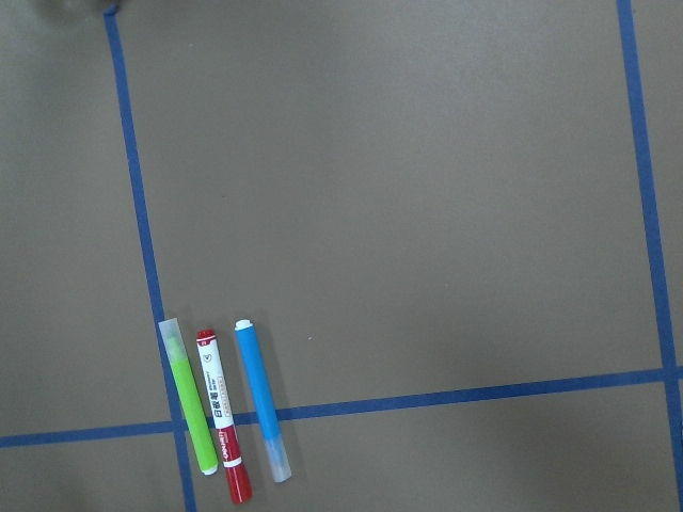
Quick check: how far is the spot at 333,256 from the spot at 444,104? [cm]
14.8 centimeters
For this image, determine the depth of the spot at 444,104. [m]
0.382 meters
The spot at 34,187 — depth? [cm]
43.2 centimeters
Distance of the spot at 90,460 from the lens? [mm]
434 millimeters
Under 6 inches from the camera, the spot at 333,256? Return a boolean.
false
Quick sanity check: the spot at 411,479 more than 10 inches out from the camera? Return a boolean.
true
